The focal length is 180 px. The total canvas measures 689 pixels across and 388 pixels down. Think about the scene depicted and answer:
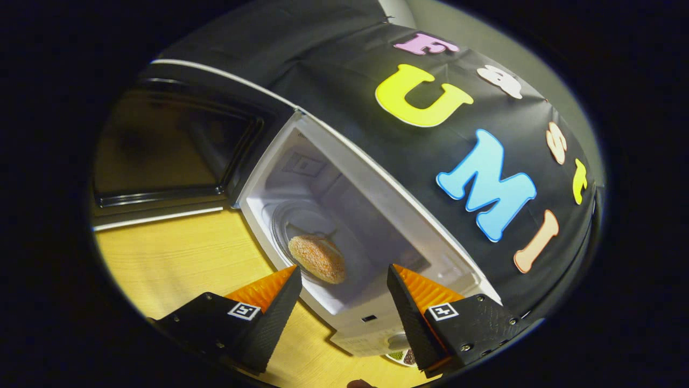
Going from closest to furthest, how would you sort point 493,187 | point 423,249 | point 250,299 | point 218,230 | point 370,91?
point 250,299, point 423,249, point 218,230, point 493,187, point 370,91

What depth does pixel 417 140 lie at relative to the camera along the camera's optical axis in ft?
1.734

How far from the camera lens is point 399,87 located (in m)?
0.536

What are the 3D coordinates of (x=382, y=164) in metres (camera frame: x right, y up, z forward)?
(0.132, 0.132, 0.579)

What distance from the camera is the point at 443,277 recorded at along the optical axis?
12.5 cm

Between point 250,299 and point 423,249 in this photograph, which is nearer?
point 250,299

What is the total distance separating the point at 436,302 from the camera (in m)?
0.075

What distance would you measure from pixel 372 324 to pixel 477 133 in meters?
0.680

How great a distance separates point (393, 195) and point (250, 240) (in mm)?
257

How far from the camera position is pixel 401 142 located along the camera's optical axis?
55.1 centimetres

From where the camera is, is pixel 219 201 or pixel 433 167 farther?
pixel 433 167

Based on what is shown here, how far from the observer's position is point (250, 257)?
23.8cm

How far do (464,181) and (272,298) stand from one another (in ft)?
1.949

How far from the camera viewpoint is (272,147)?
248mm

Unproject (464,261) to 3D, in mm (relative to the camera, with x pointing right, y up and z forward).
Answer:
(104, -62, 115)

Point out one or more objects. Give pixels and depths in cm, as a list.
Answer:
- white microwave (376, 188): 16.8 cm
- round breaded patty (316, 258): 24.1 cm

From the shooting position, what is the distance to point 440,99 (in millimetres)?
481

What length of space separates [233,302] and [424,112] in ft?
2.297
